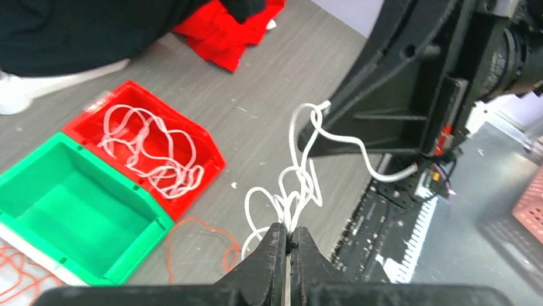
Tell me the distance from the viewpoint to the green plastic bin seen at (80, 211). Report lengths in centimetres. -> 46.0 cm
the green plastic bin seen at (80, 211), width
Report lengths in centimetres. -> 12.1 cm
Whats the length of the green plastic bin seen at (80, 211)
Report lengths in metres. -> 0.182 m
